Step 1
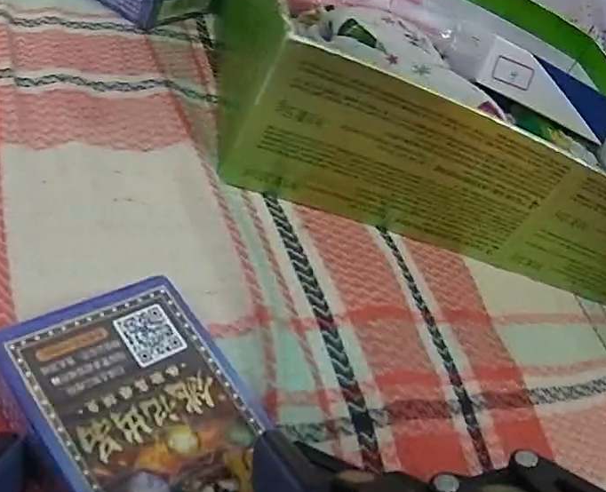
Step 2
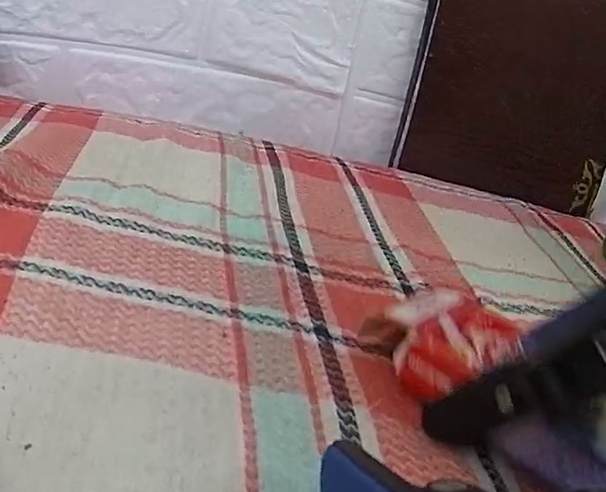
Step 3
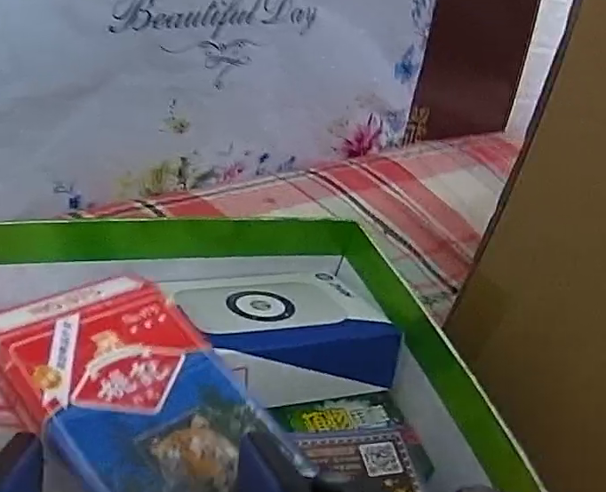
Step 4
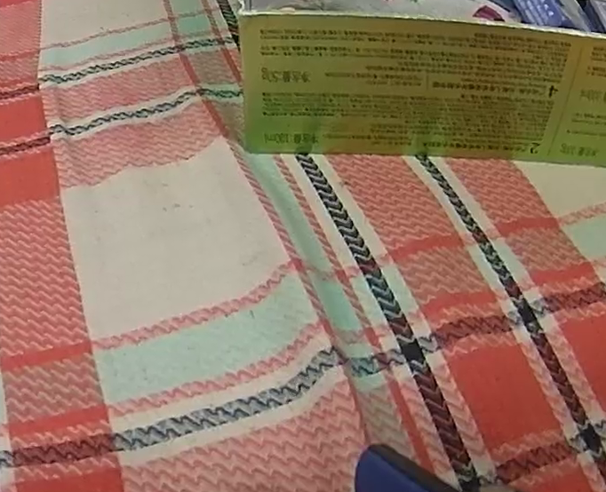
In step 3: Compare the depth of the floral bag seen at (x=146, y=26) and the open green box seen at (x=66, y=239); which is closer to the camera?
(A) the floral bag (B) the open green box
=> (B)
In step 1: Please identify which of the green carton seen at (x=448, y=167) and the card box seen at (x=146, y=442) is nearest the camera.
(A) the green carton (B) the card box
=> (B)
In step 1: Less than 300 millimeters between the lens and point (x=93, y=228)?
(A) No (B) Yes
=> (B)
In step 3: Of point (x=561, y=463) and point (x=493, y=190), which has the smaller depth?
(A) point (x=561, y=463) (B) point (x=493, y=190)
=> (A)
